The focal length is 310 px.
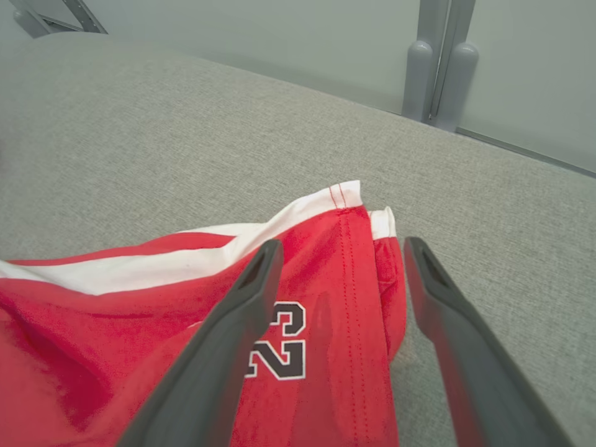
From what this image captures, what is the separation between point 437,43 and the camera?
0.436 metres

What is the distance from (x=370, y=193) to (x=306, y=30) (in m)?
0.469

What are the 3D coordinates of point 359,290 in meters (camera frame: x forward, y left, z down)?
(0.159, -0.033, 0.036)

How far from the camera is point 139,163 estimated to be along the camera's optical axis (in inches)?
10.24

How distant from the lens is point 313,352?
15.0 centimetres

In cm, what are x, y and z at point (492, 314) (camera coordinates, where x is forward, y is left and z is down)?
(15.4, -10.5, 4.9)

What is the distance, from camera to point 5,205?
274mm

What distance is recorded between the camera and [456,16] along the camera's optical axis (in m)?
0.393

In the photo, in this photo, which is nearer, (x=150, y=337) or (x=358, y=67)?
(x=150, y=337)

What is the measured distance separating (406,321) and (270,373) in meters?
0.076

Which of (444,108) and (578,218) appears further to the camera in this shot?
(444,108)

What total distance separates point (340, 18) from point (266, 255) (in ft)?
1.719

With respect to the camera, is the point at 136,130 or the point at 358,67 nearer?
the point at 136,130

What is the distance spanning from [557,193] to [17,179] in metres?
0.433

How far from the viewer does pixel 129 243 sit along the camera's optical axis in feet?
0.735

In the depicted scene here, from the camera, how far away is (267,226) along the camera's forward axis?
184 mm

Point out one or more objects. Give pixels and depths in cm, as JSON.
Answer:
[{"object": "printed leg hem", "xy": [344, 260], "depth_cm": 16.9}]

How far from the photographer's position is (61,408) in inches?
5.71
